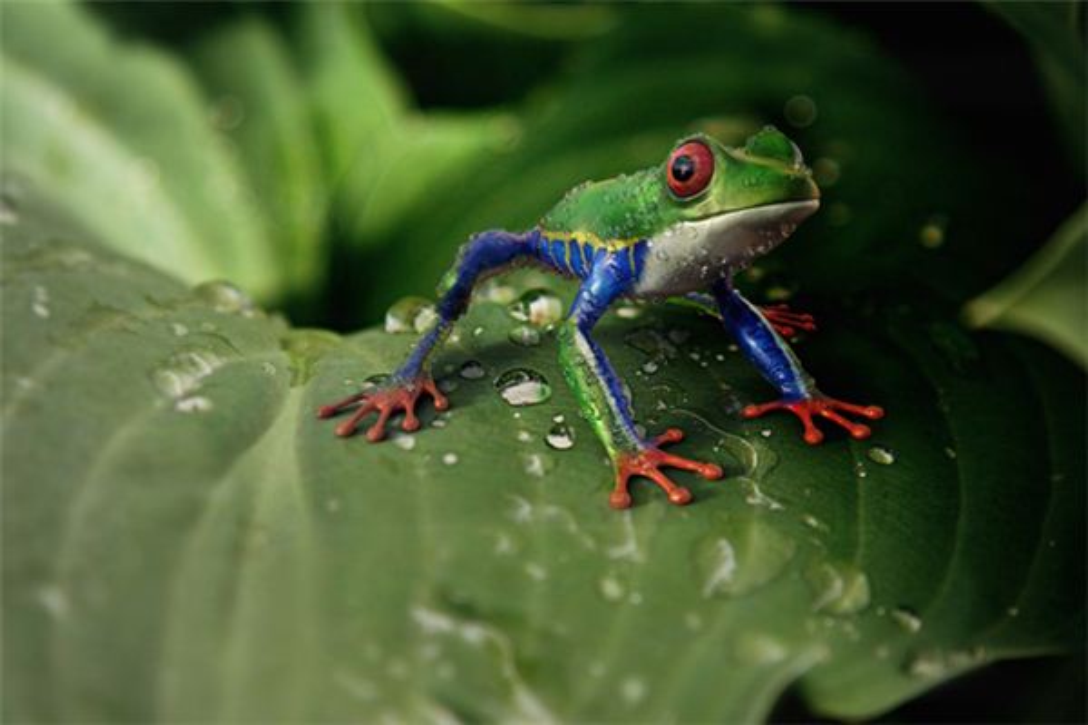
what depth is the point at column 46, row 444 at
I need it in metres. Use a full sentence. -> The z-distance from the camera to the point at column 46, row 444 is 0.167 m.
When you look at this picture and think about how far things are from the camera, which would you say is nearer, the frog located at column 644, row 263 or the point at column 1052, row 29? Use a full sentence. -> The nearer to the camera, of the frog located at column 644, row 263 and the point at column 1052, row 29, is the frog located at column 644, row 263.
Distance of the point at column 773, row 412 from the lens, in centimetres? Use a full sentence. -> The point at column 773, row 412 is at a depth of 18.3 cm.
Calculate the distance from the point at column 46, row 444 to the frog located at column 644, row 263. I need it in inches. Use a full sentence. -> The direct distance between the point at column 46, row 444 and the frog located at column 644, row 263 works out to 2.3 in.
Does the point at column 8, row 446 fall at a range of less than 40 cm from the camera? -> yes
